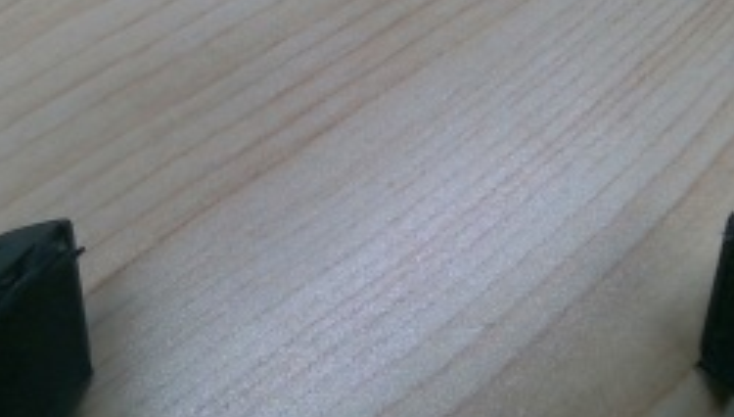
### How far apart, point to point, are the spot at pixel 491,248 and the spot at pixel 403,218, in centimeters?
1.5 cm

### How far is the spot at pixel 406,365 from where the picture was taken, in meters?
0.096 m

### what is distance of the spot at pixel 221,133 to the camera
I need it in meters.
0.113 m

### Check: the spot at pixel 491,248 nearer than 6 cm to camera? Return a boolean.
false

